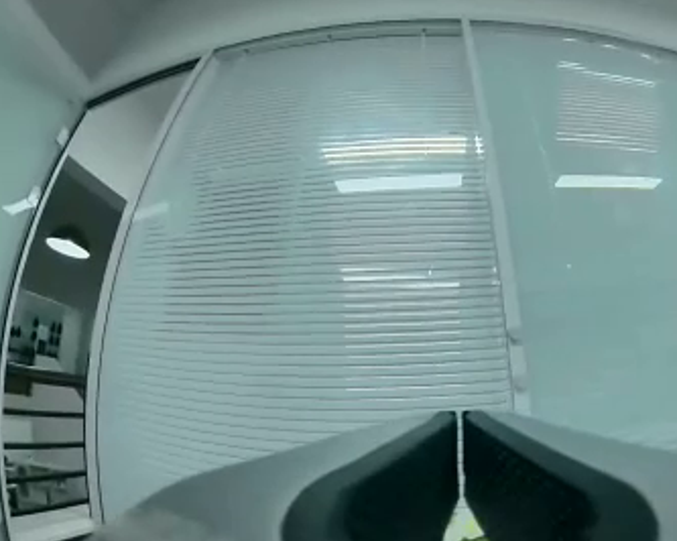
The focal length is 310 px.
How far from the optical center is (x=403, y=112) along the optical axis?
79.2cm

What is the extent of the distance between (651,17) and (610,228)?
1.328 m

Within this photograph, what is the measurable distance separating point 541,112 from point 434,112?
31.6cm

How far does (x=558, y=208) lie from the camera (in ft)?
1.882

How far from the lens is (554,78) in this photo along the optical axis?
69.5cm

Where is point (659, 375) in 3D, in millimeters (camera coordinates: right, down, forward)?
(644, 245, 395)

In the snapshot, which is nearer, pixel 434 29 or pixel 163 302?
pixel 163 302

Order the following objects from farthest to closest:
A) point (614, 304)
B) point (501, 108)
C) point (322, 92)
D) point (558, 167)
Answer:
point (322, 92), point (501, 108), point (558, 167), point (614, 304)

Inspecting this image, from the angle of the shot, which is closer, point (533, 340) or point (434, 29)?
point (533, 340)

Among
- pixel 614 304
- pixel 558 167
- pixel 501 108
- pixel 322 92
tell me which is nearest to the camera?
pixel 614 304

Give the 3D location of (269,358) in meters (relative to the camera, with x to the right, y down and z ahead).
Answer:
(-0.148, 0.183, 0.661)

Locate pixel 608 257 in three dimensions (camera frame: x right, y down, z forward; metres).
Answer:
(0.589, -0.023, 0.503)

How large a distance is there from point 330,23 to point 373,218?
900mm

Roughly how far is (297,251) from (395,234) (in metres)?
0.226

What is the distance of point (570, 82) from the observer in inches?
26.50

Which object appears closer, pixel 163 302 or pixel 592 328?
pixel 592 328

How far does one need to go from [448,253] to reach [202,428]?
65.6 cm

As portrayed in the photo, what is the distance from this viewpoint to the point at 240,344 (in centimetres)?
69.0

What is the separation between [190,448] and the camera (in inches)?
25.48

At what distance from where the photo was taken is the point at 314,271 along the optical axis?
2.290 feet

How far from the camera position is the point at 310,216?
751mm

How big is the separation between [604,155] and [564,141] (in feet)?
0.404

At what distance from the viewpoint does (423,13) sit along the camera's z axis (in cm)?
93.2
